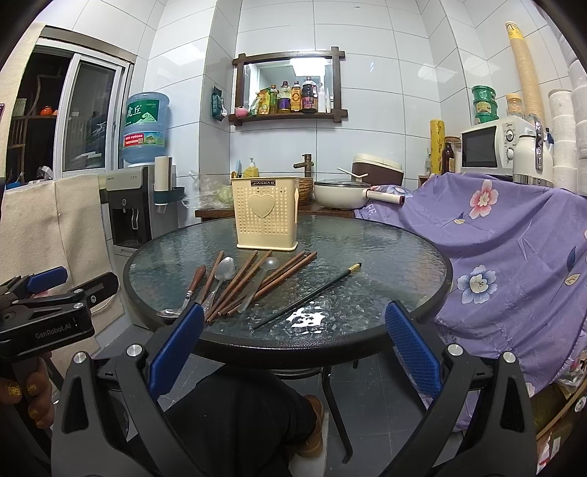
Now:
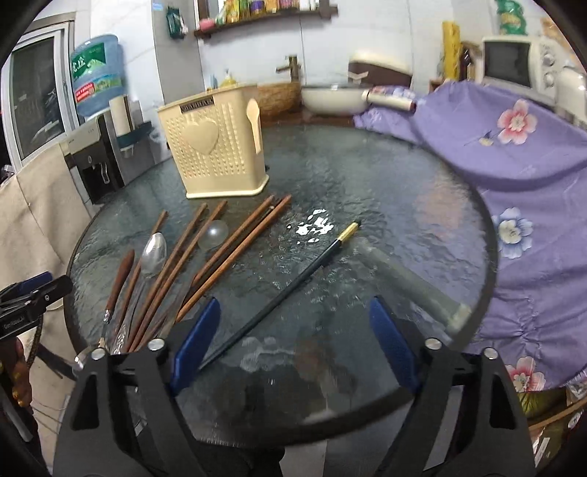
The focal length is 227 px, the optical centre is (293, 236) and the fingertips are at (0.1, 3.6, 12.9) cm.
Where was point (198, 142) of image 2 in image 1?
[258, 208]
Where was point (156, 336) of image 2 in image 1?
[240, 302]
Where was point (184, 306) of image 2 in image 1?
[259, 292]
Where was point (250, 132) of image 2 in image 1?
[294, 208]
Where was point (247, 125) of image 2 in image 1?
[293, 203]
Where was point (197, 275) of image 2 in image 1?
[265, 279]
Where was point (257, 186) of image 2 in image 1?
[292, 245]
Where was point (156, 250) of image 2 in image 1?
[231, 264]
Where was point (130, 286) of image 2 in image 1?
[209, 281]
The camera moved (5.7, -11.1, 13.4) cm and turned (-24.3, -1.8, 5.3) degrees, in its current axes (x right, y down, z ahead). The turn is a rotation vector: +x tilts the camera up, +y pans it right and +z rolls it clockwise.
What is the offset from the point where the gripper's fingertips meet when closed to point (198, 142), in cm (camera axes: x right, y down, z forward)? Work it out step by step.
Match in image 1: (258, 208)
Lens distortion: too large to triangulate
Depth ~ 27.1 cm
Right of the camera ~ -12.9 cm
Down from the camera ~ -12.9 cm
Offset = (right, down, depth) - fingertips = (-12.9, -12.9, 27.1) - (0.1, 3.6, 12.9) = (-13.0, -16.5, 14.2) cm
Between the fingers? no
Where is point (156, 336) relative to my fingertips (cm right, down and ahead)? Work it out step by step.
Match in image 1: (240, 302)
Lens distortion: too large to triangulate
Depth ~ 14.7 cm
Right of the camera ~ -11.2 cm
Down from the camera ~ 8.1 cm
Offset = (right, down, depth) - fingertips = (-11.2, 8.1, 14.7) - (0.1, 3.6, 12.9) = (-11.3, 4.5, 1.8) cm
Between the fingers? no
